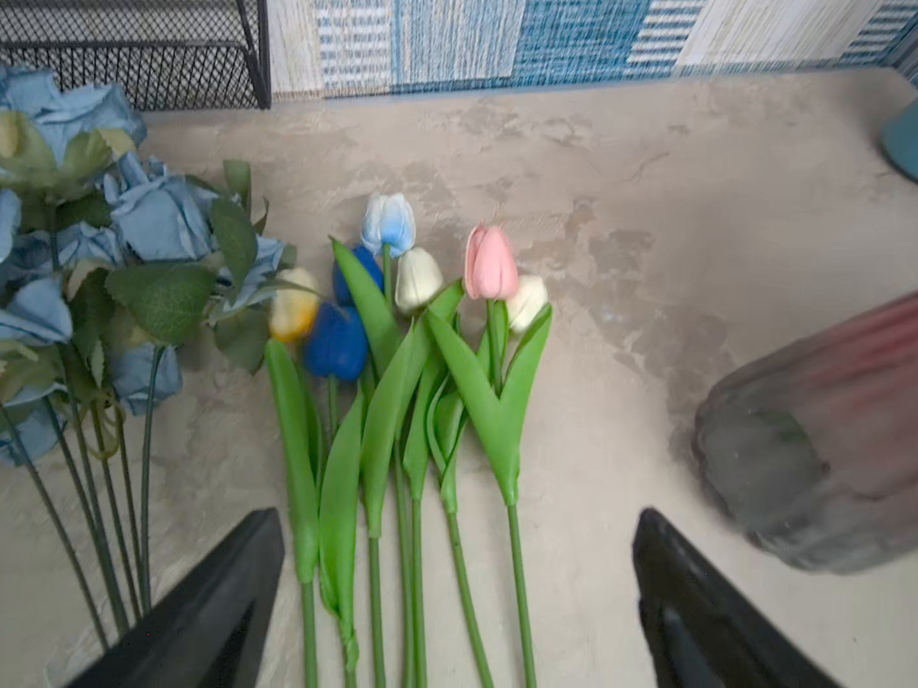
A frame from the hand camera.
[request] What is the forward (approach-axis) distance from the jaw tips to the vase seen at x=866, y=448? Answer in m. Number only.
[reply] 0.067
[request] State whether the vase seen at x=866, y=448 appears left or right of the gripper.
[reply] right
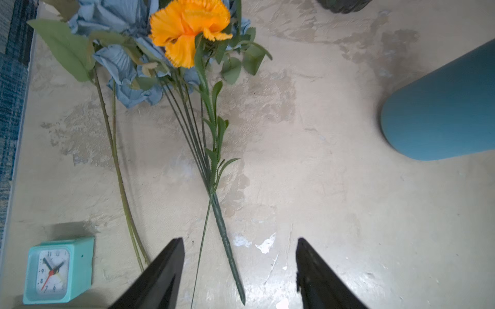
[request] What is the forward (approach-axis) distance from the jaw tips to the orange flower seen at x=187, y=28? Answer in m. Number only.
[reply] 0.116
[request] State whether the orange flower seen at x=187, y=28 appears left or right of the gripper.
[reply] left
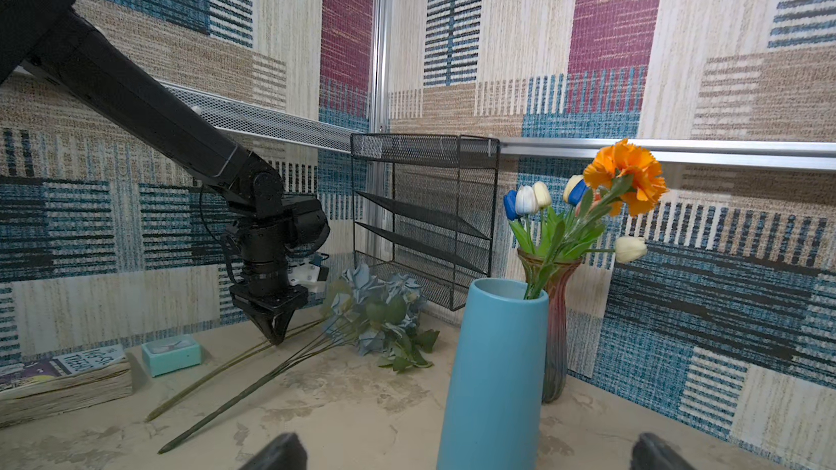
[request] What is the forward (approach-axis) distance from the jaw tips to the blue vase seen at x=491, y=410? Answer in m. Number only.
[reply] 0.144
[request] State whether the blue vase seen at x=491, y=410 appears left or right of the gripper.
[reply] right
